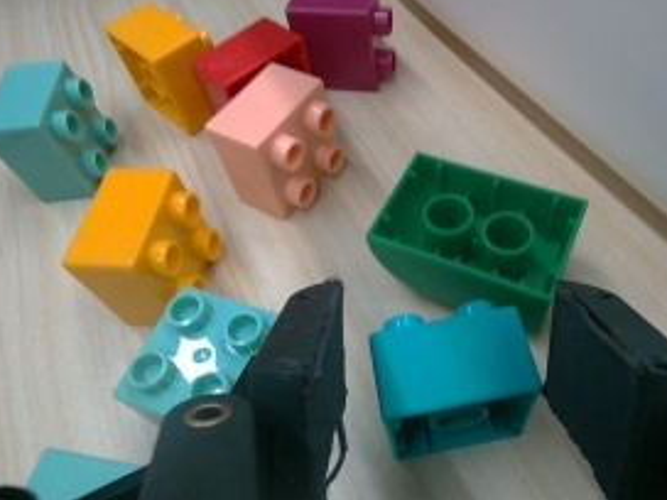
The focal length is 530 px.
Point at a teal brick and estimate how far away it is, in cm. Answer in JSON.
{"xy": [452, 376], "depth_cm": 9.3}
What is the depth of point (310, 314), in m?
0.086
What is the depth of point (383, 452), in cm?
12.9
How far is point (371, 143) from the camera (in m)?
0.185
